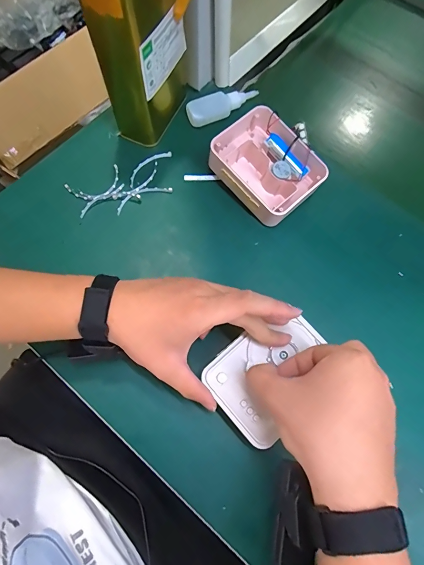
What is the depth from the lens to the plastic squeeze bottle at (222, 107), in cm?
48.5
